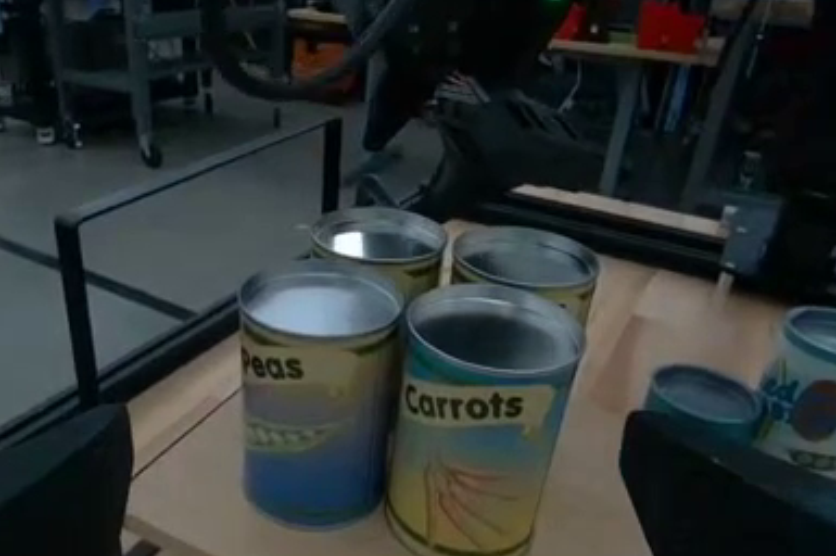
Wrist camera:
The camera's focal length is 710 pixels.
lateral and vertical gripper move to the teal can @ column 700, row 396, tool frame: Right 22.0 cm, down 13.5 cm
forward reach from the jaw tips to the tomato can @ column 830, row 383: 26.0 cm
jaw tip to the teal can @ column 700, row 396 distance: 39.5 cm
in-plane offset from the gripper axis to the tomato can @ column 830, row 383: Right 26.8 cm, down 10.7 cm
